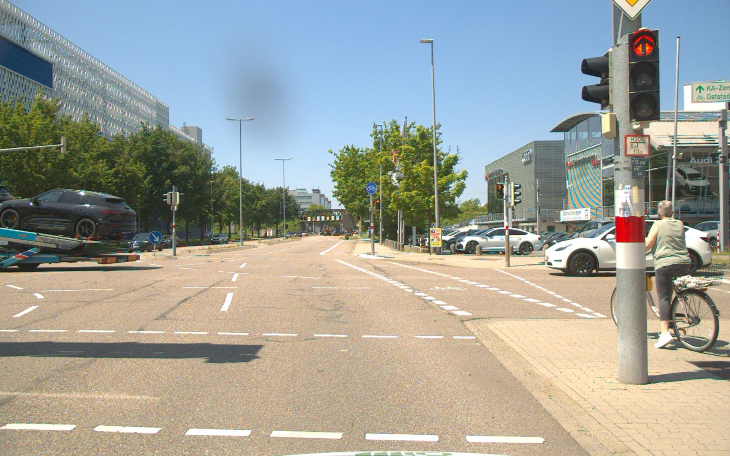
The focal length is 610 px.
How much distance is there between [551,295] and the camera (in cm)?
1322

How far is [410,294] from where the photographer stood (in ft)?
43.7

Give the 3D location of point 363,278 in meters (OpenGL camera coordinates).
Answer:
(-0.21, -1.47, -17.45)

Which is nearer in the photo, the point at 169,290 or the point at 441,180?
the point at 169,290

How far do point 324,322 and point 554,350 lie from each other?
3.66 meters

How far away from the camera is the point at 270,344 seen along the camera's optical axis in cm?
774

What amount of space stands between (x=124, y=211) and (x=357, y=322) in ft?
47.2

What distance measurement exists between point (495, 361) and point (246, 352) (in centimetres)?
289

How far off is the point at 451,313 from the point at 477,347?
8.88 feet

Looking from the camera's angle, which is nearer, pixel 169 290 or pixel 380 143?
pixel 169 290

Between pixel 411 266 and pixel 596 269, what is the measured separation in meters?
7.28

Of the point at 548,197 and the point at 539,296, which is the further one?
the point at 548,197

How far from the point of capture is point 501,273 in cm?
1934

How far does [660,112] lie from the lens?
18.3 feet

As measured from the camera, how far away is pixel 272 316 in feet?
33.2

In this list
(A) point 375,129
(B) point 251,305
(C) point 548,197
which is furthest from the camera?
(C) point 548,197

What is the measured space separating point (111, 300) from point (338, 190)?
66.4 m

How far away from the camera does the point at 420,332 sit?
8.83 metres

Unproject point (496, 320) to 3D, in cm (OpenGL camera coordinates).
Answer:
(201, -146, -980)

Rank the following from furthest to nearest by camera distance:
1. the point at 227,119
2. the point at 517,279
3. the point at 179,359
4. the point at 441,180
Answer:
the point at 227,119 > the point at 441,180 > the point at 517,279 > the point at 179,359

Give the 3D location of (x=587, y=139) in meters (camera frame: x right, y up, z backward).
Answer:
(20.27, 7.59, -57.56)

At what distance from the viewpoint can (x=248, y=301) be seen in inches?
475

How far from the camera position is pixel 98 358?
6826mm
